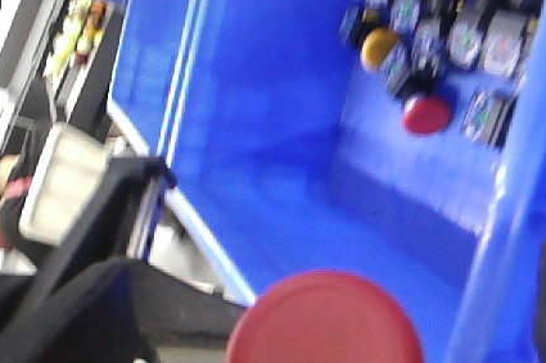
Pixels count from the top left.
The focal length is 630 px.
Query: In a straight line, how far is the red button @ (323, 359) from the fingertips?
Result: About 15 mm from the red button @ (323, 359).
